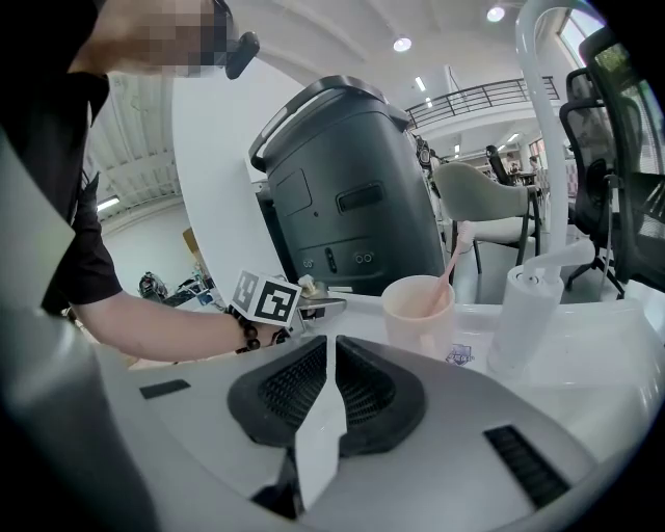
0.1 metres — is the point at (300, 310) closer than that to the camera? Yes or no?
No.

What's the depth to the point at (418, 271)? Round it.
Around 0.39 metres.

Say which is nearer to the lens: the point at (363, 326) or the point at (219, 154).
The nearer one is the point at (363, 326).

